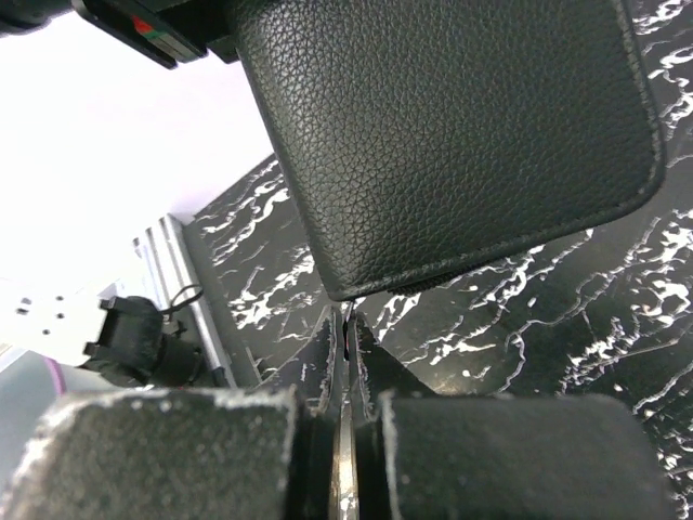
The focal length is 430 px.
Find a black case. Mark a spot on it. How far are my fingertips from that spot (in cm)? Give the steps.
Where the fingertips would meet: at (345, 320), depth ≈ 14.9 cm
Black case: at (450, 134), depth ≈ 11.1 cm
Ahead = object depth - fingertip depth = 11.1 - 14.9 = -3.8 cm
Right of the fingertips ≈ 2.8 cm
Down from the fingertips ≈ -5.3 cm
Straight-line distance = √(ahead² + right² + down²) = √((-3.8)² + 2.8² + (-5.3)²) = 7.1 cm
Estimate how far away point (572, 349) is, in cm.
38.1
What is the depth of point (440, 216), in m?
0.11
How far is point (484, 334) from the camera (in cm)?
42.0
